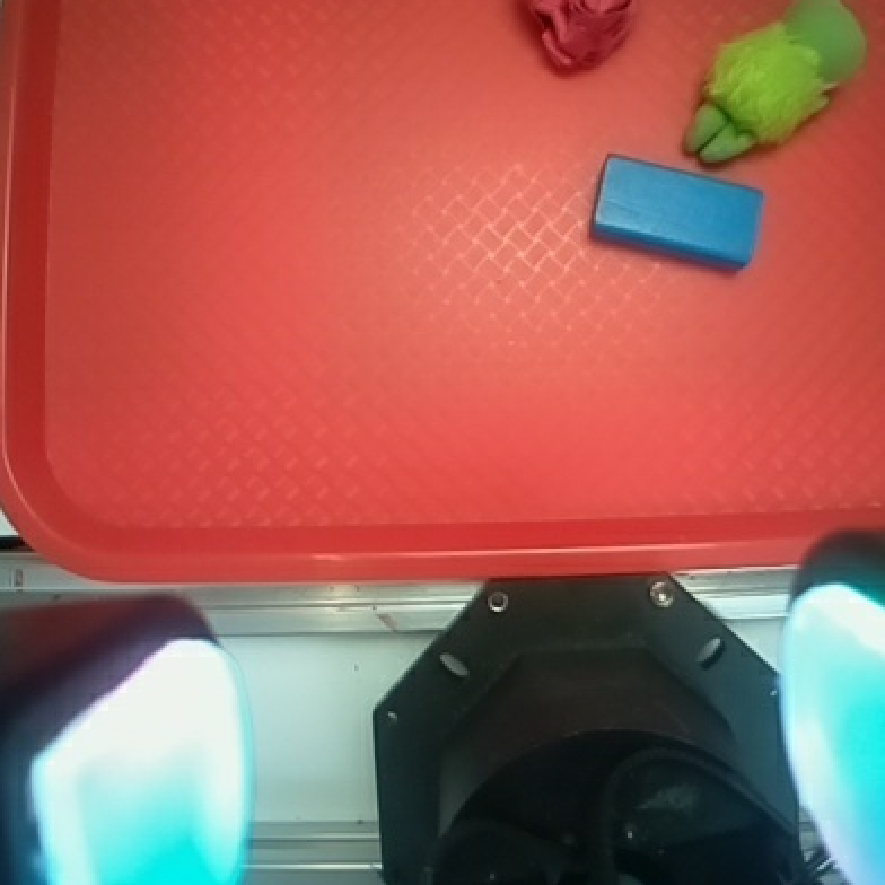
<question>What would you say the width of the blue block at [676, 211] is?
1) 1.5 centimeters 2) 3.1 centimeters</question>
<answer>2</answer>
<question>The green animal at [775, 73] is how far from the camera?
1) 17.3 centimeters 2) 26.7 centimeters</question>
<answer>2</answer>
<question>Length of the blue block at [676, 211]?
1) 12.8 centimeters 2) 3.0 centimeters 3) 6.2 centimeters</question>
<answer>3</answer>
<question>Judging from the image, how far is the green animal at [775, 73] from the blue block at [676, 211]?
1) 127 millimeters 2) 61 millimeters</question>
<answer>2</answer>
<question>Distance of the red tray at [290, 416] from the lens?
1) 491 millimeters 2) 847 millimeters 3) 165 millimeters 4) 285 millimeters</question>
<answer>4</answer>
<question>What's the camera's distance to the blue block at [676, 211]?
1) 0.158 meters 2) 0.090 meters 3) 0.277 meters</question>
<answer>3</answer>
